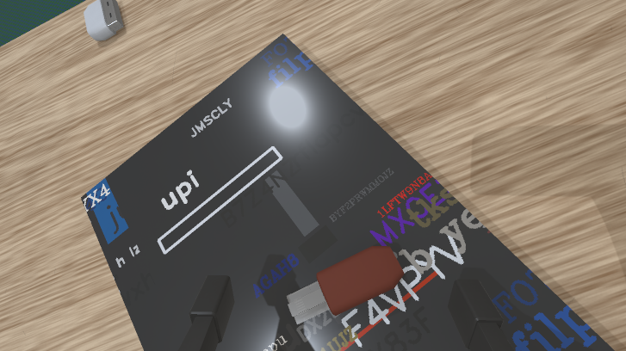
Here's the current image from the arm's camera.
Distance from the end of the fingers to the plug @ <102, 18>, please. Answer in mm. roughly 277 mm
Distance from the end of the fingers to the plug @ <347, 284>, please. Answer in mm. roughly 8 mm
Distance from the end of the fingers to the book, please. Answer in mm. roughly 45 mm
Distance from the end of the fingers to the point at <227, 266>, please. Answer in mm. roughly 60 mm
